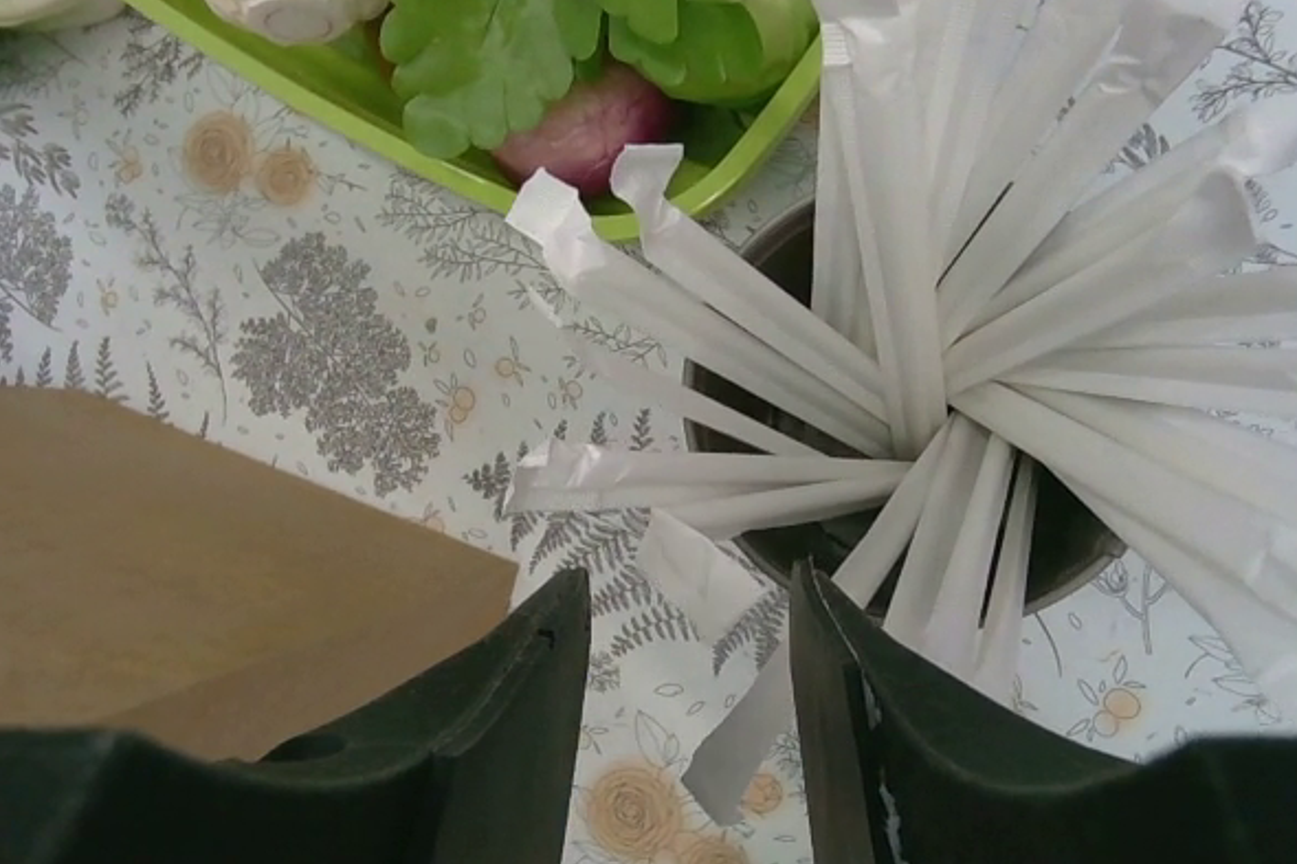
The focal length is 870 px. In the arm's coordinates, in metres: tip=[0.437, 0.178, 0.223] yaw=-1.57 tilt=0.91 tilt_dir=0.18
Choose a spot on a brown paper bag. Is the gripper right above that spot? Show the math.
Brown paper bag: at (196, 599)
Spot straight below the gripper: (705, 582)
Error right in the image ~ -0.166 m
Error up in the image ~ -0.015 m
Image right, in the arm's axes = (cos(yaw), sin(yaw)) = (cos(-1.57), sin(-1.57)) = (0.001, -1.000)
Image up, in the arm's axes = (-sin(yaw), cos(yaw)) = (1.000, 0.001)
Move = error right * image right + error up * image up = -0.166 * (0.001, -1.000) + (-0.015) * (1.000, 0.001) = (-0.015, 0.166) m
Target = tip + move = (0.437, 0.178) + (-0.015, 0.166) = (0.422, 0.344) m
Distance to move = sqrt((-0.015)**2 + 0.166**2) = 0.167 m
Lined up (within 0.02 m)? 0.167 >= 0.02, so no
